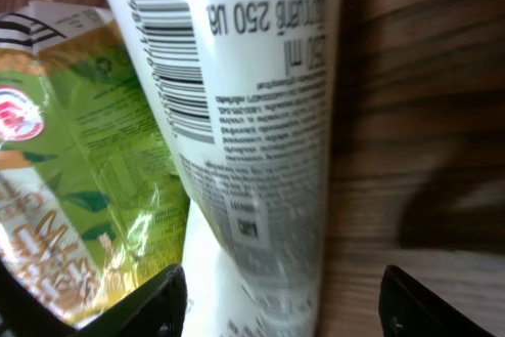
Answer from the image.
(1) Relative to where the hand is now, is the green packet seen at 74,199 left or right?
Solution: Left.
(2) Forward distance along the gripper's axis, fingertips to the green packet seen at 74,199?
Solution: ~2.5 centimetres.
